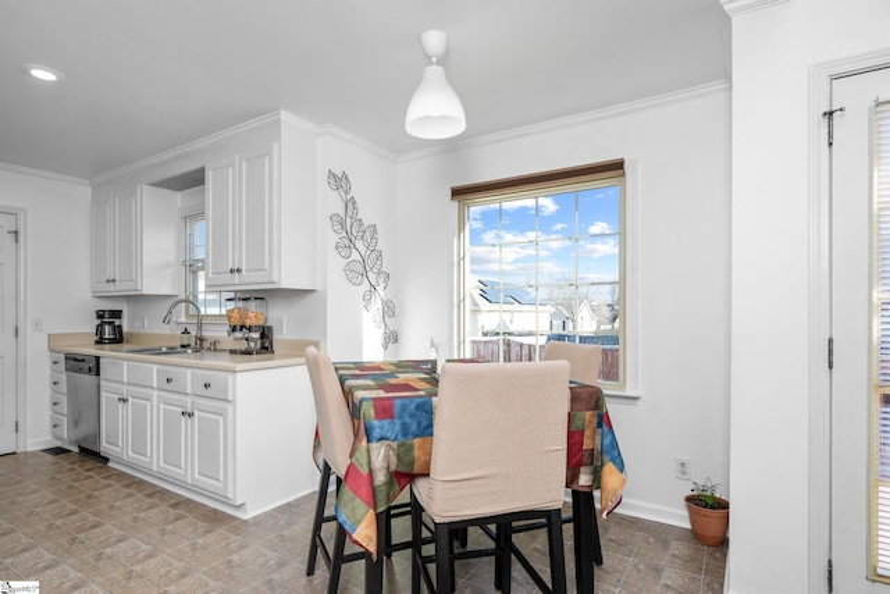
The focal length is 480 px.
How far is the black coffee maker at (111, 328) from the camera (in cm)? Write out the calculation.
Endpoints: (109, 309), (109, 344)
Physical size ≈ 33.3 cm
Size in pixels = 344 - 309 = 35 px
Distance from the camera = focal length · physical size / size in pixels = 480 · 33.3 / 35 = 456.7 cm
